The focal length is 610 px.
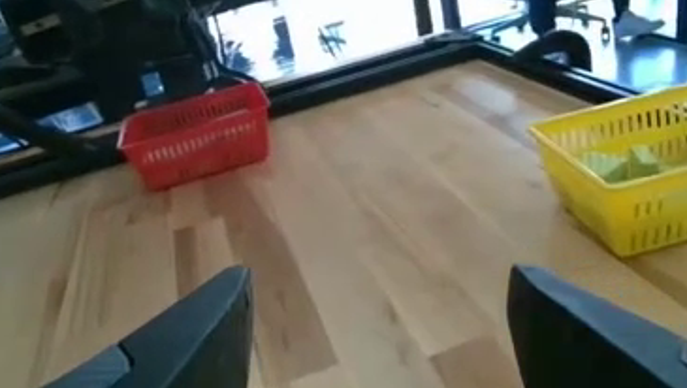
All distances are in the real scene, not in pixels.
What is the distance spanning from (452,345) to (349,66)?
21.71 inches

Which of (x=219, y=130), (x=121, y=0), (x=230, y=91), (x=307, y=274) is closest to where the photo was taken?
(x=307, y=274)

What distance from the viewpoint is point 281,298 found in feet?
1.336

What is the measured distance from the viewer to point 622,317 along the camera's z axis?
84mm

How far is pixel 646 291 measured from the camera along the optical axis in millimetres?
345

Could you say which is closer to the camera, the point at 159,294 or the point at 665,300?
the point at 665,300

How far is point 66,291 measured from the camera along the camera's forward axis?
1.556 ft

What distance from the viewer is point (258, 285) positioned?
1.399 feet

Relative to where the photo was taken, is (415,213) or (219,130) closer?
(415,213)

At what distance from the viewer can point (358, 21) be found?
3.474 metres

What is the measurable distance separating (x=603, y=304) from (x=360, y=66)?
2.484ft

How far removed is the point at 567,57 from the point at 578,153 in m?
0.294

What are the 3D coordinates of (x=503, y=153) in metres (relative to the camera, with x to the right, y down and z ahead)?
(0.139, -0.035, 0.535)

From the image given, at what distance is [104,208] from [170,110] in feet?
0.450

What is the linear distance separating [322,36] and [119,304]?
3.193 metres

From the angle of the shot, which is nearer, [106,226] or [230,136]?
[106,226]

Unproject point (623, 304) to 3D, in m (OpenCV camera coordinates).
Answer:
(0.154, 0.061, 0.339)

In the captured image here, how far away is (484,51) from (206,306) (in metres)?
0.749

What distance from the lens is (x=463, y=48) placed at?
794 mm

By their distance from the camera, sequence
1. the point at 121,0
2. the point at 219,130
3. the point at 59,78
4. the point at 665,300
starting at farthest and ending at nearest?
the point at 59,78
the point at 219,130
the point at 121,0
the point at 665,300

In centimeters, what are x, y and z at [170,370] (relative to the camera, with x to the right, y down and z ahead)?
(-1.9, 2.0, 6.8)

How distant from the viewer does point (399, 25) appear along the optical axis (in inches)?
136.08

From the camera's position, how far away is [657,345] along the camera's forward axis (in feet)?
0.245
